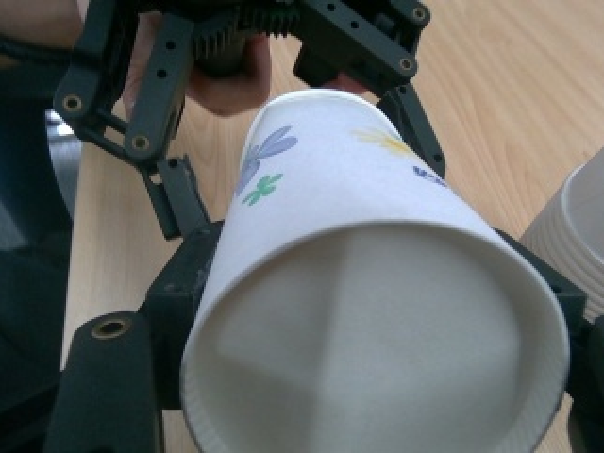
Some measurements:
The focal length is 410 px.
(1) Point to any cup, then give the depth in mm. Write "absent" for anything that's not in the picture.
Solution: [369, 359], 71 mm
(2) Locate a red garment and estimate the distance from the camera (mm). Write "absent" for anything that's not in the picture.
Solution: absent
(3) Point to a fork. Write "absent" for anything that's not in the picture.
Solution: absent
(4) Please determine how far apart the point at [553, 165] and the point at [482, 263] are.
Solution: The 3D distance between the point at [553, 165] and the point at [482, 263] comes to 298 mm.
